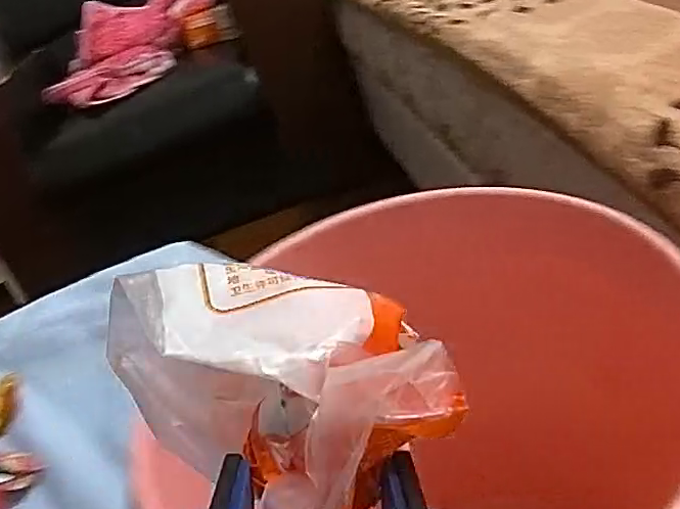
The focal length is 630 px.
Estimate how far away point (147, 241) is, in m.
1.44
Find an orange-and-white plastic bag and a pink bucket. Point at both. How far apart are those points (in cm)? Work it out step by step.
Orange-and-white plastic bag: at (287, 371), depth ≈ 11.4 cm
Pink bucket: at (594, 348), depth ≈ 28.0 cm
Difference in the image plane ≈ 13.6 cm
Depth difference = 28.0 - 11.4 = 16.6 cm
Straight-line distance = sqrt(difference in the image plane^2 + depth difference^2) = sqrt(13.6^2 + 16.6^2) = 21.5 cm
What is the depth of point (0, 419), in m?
0.33
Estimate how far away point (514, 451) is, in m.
0.35
